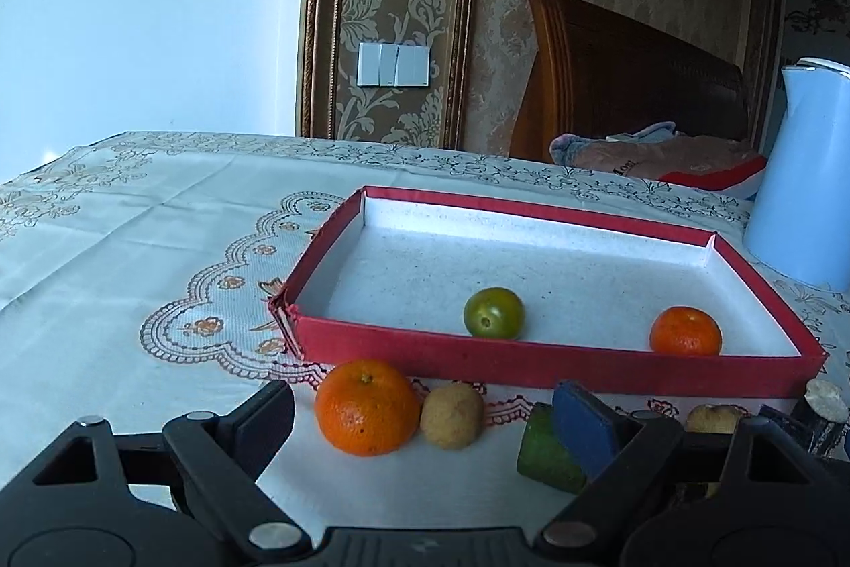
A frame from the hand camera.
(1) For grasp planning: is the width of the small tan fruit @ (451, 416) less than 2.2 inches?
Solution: Yes.
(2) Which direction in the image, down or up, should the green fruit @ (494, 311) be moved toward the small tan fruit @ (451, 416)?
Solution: Down.
